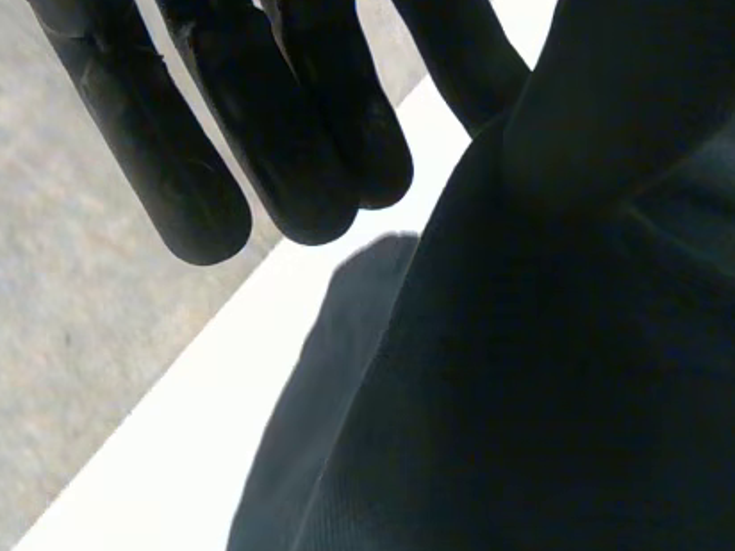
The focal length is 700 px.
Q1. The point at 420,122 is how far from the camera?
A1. Roughly 785 mm.

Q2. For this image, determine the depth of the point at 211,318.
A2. Roughly 780 mm.

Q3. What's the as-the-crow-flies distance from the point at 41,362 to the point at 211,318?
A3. Roughly 173 mm.

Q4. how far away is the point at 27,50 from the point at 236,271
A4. Roughly 301 mm.

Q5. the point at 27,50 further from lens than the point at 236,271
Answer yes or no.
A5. No.

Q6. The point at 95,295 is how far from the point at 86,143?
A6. Roughly 154 mm.

